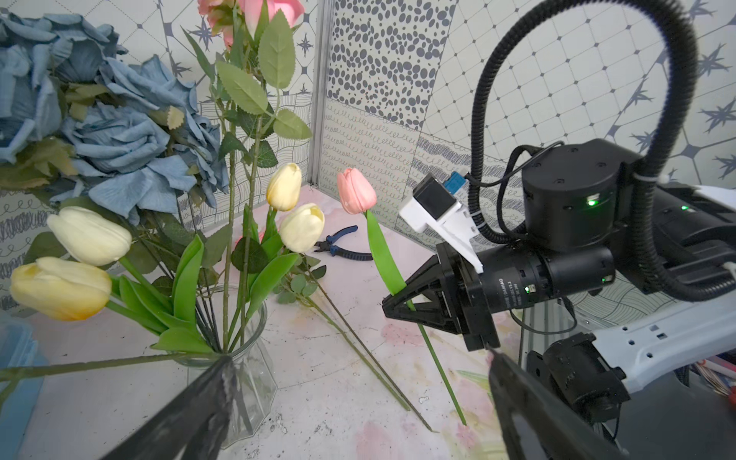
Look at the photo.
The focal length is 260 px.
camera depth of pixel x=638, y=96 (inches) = 17.6
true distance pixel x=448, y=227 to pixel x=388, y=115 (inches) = 21.9
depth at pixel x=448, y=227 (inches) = 9.0
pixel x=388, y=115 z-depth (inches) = 27.8
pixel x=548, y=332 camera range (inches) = 22.0
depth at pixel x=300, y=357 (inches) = 17.0
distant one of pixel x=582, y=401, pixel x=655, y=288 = pixel x=582, y=401
